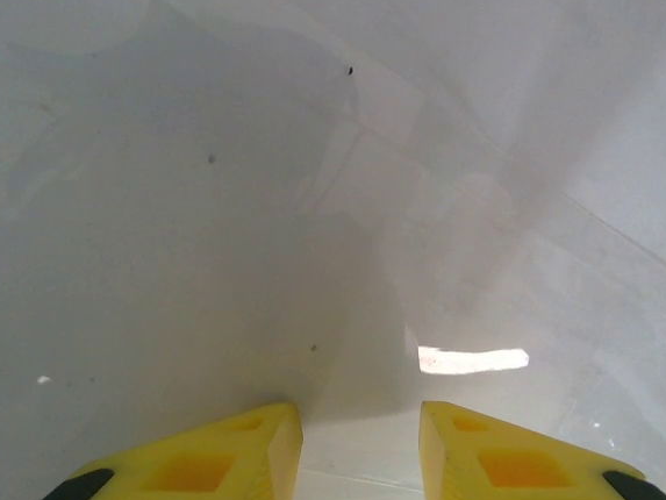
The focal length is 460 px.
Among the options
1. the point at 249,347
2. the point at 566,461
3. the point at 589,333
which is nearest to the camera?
the point at 566,461

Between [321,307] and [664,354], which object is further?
[664,354]

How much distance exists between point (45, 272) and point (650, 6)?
4.61 inches

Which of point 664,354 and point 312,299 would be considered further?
point 664,354

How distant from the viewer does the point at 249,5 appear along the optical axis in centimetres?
6.7

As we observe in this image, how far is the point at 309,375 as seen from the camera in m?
0.09

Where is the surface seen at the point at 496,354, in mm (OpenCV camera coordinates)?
(37, 23, 101)

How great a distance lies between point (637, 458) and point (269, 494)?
11.8 centimetres

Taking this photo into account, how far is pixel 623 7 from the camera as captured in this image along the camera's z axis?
0.08m

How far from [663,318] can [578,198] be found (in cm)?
4.8

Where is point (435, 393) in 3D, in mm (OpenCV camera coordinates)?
(23, 32, 99)

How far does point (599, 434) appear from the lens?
0.396 ft

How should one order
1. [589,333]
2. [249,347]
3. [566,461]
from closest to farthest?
[566,461]
[249,347]
[589,333]

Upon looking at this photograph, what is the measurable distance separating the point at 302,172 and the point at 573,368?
8.4 centimetres

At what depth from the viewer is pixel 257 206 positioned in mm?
77

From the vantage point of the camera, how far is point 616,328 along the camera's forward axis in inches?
4.32

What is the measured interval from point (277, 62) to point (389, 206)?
0.101 ft

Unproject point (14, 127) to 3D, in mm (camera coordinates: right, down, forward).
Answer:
(-44, -17, 64)

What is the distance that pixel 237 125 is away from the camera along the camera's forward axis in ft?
0.24

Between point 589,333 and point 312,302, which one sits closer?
point 312,302

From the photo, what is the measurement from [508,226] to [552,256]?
1.5 cm

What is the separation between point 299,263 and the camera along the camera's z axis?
0.267ft

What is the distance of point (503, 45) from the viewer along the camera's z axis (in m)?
0.08
